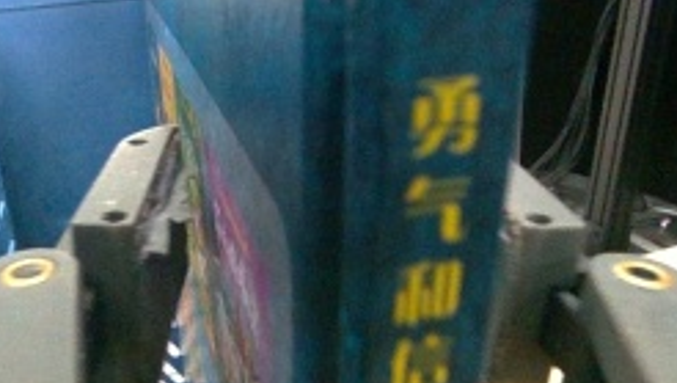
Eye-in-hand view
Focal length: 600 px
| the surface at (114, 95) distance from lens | 0.25 meters |
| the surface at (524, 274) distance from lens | 0.08 meters |
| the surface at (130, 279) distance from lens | 0.07 meters |
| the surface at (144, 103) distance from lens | 0.25 meters |
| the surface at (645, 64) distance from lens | 1.38 meters |
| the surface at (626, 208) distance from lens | 1.52 meters |
